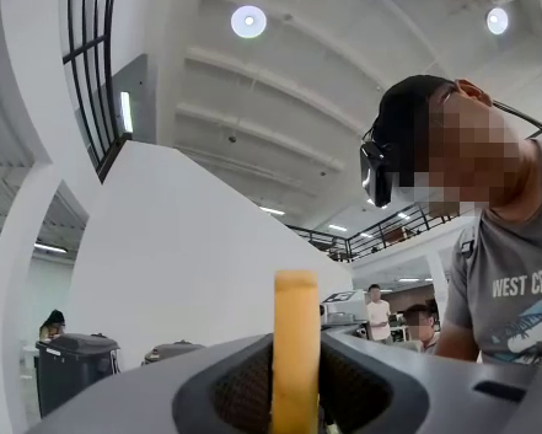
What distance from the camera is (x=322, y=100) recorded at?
16.061 ft

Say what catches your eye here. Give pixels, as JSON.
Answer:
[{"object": "bread", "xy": [295, 386]}]

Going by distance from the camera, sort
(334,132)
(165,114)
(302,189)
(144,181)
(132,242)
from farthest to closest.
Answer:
(302,189) → (334,132) → (165,114) → (144,181) → (132,242)

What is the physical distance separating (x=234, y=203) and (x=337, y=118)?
439.4 centimetres

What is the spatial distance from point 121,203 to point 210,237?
4.049 ft

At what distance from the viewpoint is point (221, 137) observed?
5732 millimetres

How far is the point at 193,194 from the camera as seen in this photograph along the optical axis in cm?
254.4

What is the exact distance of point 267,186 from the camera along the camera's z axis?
7.568 metres

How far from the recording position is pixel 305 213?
9000 mm

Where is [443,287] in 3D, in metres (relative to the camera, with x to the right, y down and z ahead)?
(3.557, 1.354, 2.720)

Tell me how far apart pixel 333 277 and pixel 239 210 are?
1878 mm

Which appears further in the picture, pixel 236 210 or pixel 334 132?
pixel 334 132

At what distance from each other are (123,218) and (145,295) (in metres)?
0.970

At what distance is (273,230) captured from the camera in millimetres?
2820

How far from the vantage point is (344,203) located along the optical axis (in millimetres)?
8257

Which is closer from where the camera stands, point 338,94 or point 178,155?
point 178,155

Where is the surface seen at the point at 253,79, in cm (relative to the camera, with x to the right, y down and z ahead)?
(-50.2, -354.0, 434.3)

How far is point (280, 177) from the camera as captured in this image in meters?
7.095
